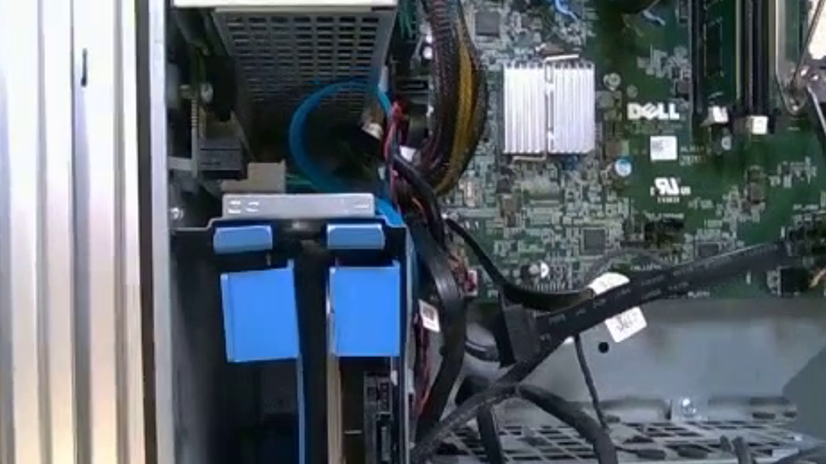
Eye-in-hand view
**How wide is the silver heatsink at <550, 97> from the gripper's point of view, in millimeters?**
43mm.

